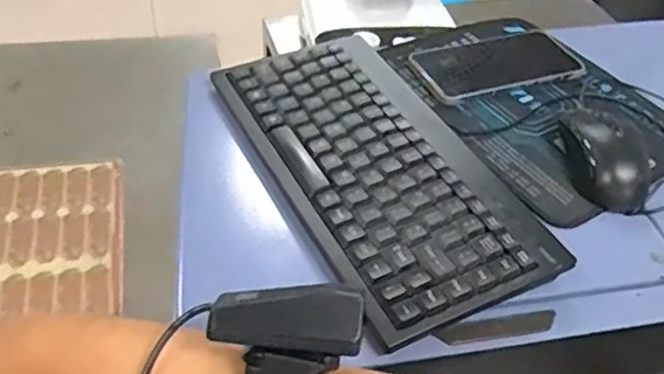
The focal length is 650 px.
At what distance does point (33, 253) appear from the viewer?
2.573 feet

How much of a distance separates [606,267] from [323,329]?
25.7 centimetres

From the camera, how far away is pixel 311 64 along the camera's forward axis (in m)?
0.56

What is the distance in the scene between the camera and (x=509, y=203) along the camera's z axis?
1.546 feet

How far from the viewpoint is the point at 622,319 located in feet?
1.41

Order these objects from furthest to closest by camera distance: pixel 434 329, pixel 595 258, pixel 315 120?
1. pixel 315 120
2. pixel 595 258
3. pixel 434 329

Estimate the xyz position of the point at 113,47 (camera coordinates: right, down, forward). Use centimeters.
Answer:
(-35.9, -23.0, 107.0)

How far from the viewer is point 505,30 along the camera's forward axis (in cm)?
67.5

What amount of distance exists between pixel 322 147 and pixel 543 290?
0.19m

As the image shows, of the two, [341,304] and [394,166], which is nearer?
[341,304]

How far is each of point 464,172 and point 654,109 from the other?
244 mm

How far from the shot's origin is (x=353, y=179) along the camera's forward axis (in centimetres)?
47.3

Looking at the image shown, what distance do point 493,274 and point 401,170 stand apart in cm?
10.7

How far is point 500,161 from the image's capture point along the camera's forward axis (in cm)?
53.4

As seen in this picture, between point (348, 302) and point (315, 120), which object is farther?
point (315, 120)

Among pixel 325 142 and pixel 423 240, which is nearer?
pixel 423 240

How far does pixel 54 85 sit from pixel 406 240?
30.51 inches

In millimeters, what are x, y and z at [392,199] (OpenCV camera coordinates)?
(43, 9, 459)

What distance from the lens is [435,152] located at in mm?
492

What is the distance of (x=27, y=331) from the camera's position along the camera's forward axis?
312 millimetres

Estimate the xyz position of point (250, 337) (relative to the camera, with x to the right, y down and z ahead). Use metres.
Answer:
(-0.037, 0.068, 0.293)

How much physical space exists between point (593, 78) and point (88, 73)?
2.484 ft

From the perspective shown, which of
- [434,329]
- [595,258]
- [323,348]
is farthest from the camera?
[595,258]
